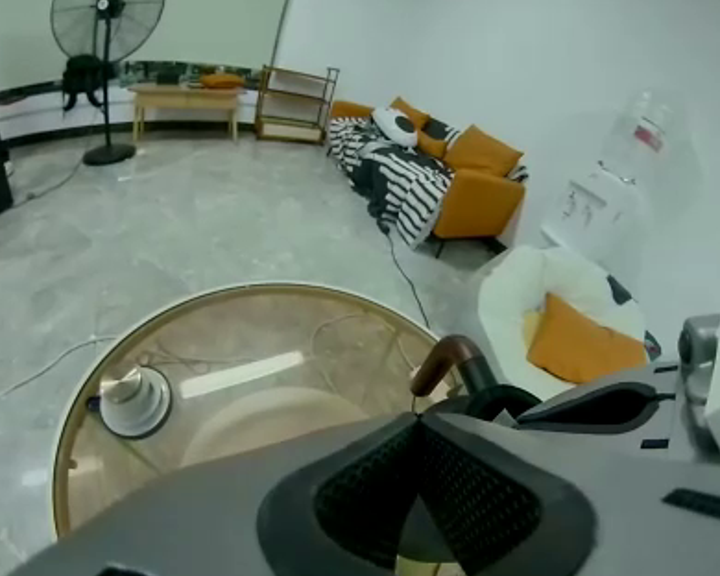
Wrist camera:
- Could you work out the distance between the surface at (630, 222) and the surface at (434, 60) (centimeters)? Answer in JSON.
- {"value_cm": 207.3}
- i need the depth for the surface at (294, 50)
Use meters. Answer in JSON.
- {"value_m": 2.269}
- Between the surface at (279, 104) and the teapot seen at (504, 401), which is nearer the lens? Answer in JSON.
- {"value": "teapot seen at (504, 401)"}
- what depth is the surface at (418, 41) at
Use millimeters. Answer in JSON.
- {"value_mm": 2032}
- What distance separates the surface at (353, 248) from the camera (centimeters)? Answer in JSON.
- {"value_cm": 147.7}
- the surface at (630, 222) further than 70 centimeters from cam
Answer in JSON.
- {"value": true}
